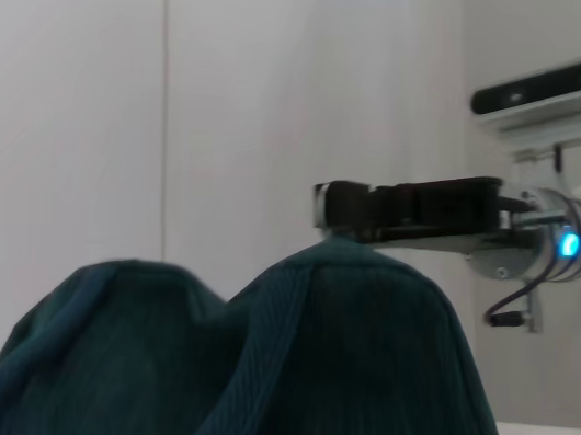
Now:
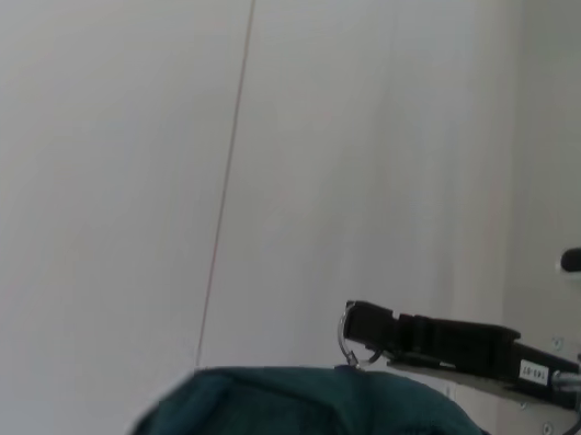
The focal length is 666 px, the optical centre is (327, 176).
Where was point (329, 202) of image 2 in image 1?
[275, 115]
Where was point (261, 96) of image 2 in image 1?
[186, 15]
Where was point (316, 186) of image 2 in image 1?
[259, 101]
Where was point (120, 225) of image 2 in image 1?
[56, 160]
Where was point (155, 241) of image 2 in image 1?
[96, 173]
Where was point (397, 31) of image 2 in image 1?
out of view
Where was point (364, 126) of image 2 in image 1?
[301, 35]
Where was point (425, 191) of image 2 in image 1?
[374, 94]
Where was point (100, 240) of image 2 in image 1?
[38, 177]
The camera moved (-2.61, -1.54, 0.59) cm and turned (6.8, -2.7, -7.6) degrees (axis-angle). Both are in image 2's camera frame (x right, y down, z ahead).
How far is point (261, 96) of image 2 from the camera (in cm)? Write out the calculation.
In image 1: (186, 15)
Lens distortion: small
With the camera's turn undone = (186, 15) rotated by (-6.8, 2.7, 7.6) degrees = (238, 83)
Shift in x = 238 - 261 = -23 px
Pixels from centre = 238 - 327 = -89 px
Depth = (focal length * move right - pixels from centre * move ahead) / shift = (666 * (-2.61) - (-89) * 0.59) / (-23) = (-1738.26 - (-52.51)) / (-23) = -1685.75 / (-23) = 73.3 cm
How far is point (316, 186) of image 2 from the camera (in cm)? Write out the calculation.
In image 1: (259, 101)
Lens distortion: small
With the camera's turn undone = (259, 101) rotated by (-6.8, 2.7, 7.6) degrees = (296, 174)
Shift in x = 296 - 316 = -20 px
Pixels from centre = 296 - 327 = -31 px
Depth = (focal length * move right - pixels from centre * move ahead) / shift = (666 * (-2.61) - (-31) * 0.59) / (-20) = (-1738.26 - (-18.29)) / (-20) = -1719.97 / (-20) = 86.0 cm
